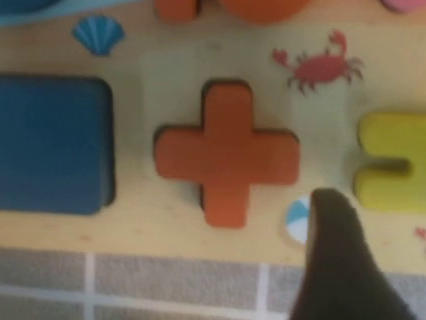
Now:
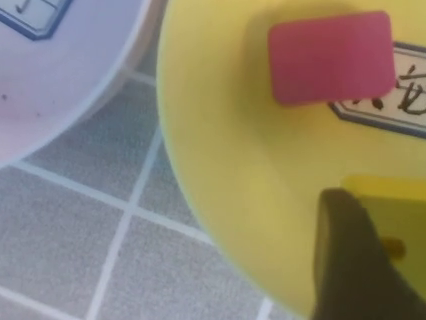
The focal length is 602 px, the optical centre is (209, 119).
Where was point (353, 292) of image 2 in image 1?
on the gripper
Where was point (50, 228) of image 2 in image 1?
out of view
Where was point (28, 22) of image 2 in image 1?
out of view
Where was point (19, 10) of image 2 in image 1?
out of view
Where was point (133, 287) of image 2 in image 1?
out of view
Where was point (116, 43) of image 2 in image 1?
out of view
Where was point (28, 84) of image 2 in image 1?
out of view
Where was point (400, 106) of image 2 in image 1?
out of view
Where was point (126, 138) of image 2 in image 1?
out of view
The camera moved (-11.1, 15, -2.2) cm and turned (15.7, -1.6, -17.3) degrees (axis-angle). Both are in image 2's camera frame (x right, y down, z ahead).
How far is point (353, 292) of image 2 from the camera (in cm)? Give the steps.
Same point in image 1: it moves with the camera, so can't triangulate
Depth by eye ~ 7.7 cm
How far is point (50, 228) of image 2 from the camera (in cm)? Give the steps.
Same point in image 1: out of view, so can't triangulate
Depth by eye ~ 18.9 cm
